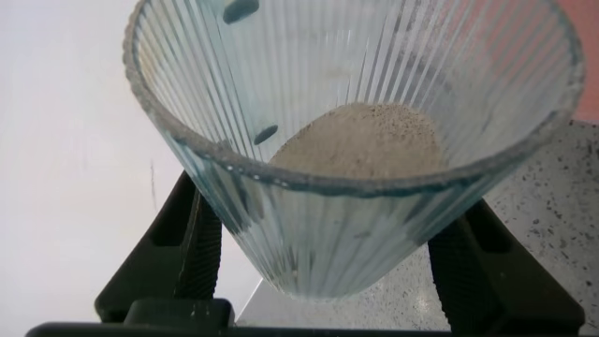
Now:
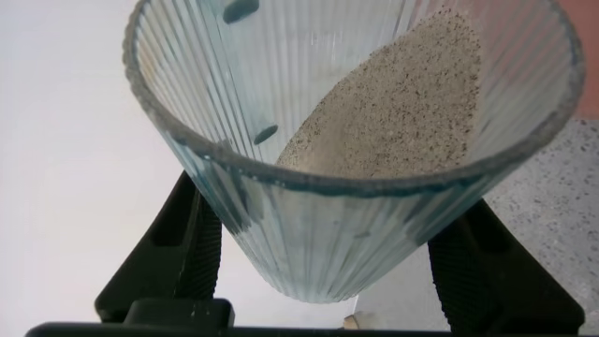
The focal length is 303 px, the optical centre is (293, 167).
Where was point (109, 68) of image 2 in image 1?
out of view
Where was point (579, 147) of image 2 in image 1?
[521, 177]
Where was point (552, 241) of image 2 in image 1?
hidden
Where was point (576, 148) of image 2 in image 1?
[518, 177]
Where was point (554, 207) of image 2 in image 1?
hidden
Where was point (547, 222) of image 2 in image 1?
hidden
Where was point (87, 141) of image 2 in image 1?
out of view
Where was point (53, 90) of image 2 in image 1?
out of view
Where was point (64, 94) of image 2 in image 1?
out of view
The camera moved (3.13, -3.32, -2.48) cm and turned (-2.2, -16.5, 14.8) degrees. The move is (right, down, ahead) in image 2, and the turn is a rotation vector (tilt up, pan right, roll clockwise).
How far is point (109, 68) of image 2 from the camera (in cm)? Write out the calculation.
Match in image 1: out of view, so can't triangulate
Depth by eye: about 33.1 cm
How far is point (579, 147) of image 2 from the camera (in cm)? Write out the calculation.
Match in image 1: (521, 177)
Lens distortion: small
Without the rotation = (521, 177) rotated by (2.2, 16.5, -14.8) degrees = (693, 74)
Parallax in x = 693 - 579 = 114 px
Pixels from centre = 693 - 293 = 400 px
Depth = (focal length * move right - pixels from centre * move ahead) / parallax = (303 * 3.13 - 400 * (-2.48)) / 114 = (948.39 - (-992)) / 114 = 1940.39 / 114 = 17.0 cm
